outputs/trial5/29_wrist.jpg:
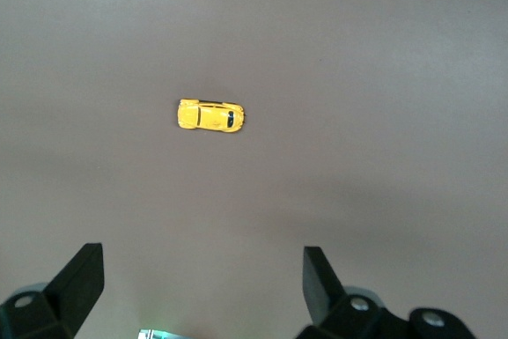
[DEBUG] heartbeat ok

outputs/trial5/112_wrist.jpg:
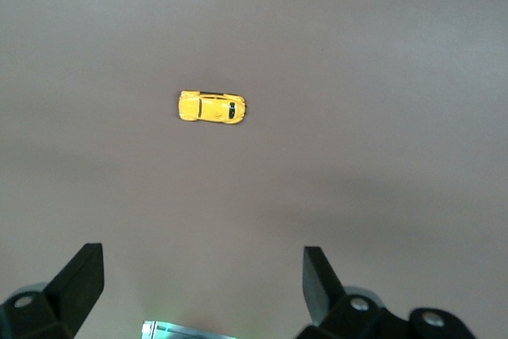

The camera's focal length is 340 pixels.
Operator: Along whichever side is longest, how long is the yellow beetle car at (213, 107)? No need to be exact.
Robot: 11 cm
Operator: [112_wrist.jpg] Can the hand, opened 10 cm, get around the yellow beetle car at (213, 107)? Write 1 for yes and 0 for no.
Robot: 1
